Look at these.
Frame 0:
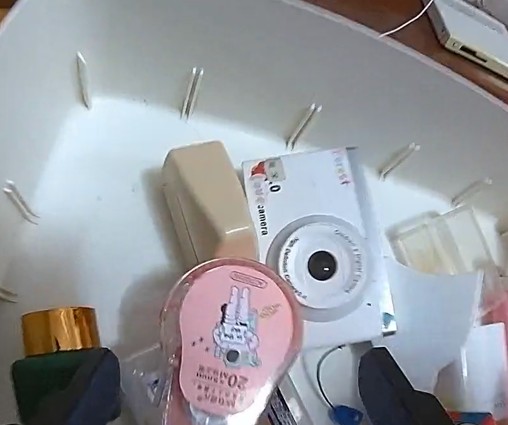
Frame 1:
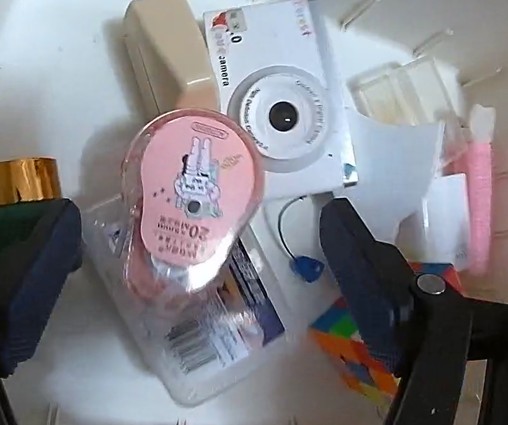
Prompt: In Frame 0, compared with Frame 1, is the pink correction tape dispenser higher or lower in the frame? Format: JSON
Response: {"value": "lower"}

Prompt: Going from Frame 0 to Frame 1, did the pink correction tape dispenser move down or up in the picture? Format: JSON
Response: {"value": "up"}

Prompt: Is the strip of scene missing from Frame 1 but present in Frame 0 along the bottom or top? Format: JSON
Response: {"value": "top"}

